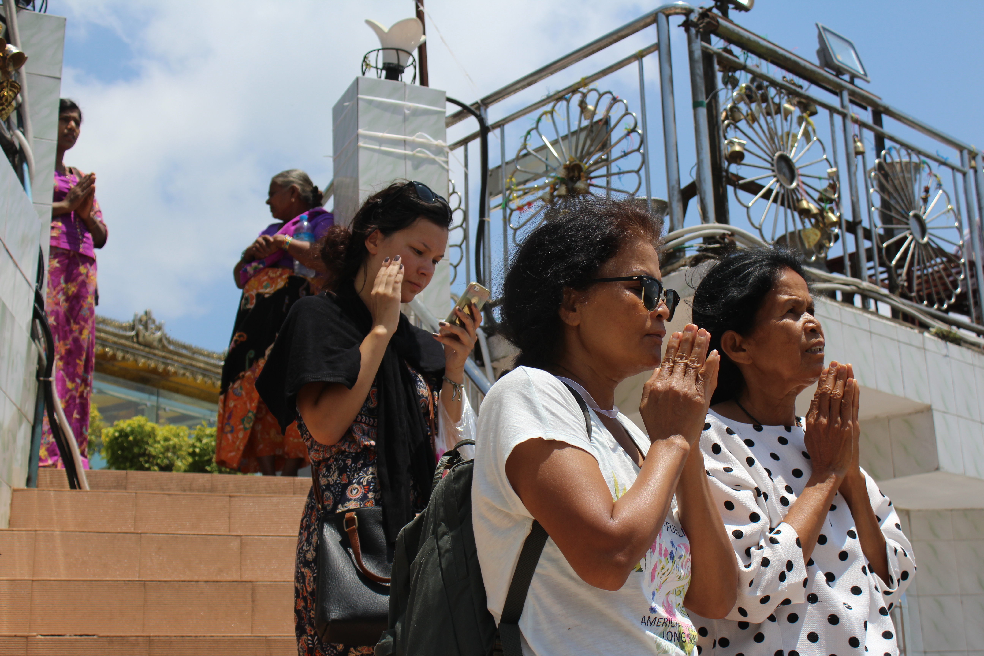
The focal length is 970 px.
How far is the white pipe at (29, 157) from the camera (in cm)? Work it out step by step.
Edges: (12, 128), (33, 179)
True size ≈ 30.9 cm
Size in pixels = √((33 - 12)² + (179 - 128)²) = 55 px
Depth = focal length × true size / size in pixels = 970 × 30.9 / 55 = 545.0 cm
